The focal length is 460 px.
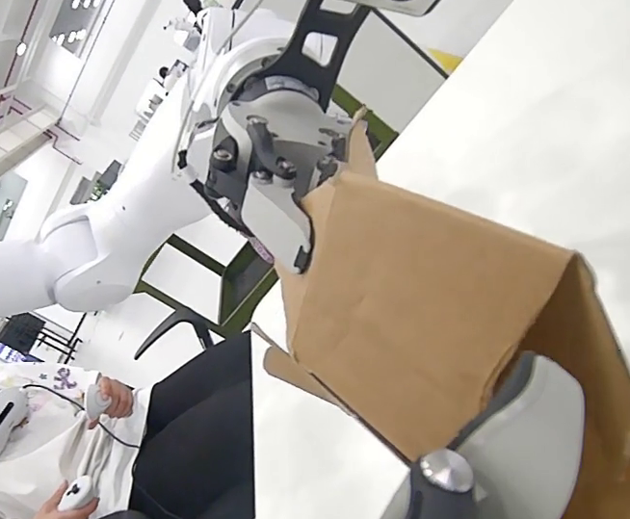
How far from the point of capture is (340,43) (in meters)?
0.28

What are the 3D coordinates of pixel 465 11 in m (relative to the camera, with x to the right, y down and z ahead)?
(0.531, -0.903, 1.905)

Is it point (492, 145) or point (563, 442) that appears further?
point (492, 145)

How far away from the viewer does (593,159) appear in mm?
374

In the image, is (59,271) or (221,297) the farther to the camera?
(221,297)

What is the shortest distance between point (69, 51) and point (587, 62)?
258.20 inches

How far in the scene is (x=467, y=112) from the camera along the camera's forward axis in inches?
21.28

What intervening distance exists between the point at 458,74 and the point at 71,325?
5.01 metres

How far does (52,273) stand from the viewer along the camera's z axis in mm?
477

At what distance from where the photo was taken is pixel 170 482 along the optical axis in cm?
73.5

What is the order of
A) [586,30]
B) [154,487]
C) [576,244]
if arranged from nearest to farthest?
[576,244], [586,30], [154,487]

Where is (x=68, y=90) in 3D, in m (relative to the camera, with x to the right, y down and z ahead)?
(-3.134, -2.218, 5.630)

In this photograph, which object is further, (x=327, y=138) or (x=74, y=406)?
(x=74, y=406)

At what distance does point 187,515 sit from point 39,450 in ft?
1.04

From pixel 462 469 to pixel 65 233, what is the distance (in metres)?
0.51

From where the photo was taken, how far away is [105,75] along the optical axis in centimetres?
551.2

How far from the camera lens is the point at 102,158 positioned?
544.6 cm

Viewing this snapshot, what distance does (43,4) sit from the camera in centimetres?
547.4

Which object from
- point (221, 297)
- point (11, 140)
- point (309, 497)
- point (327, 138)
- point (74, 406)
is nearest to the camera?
point (327, 138)

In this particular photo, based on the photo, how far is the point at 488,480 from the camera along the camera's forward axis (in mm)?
80

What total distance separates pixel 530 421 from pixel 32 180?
21.021 feet

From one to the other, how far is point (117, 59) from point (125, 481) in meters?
5.81

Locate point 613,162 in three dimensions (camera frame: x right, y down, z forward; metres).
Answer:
(0.199, -0.065, 0.359)
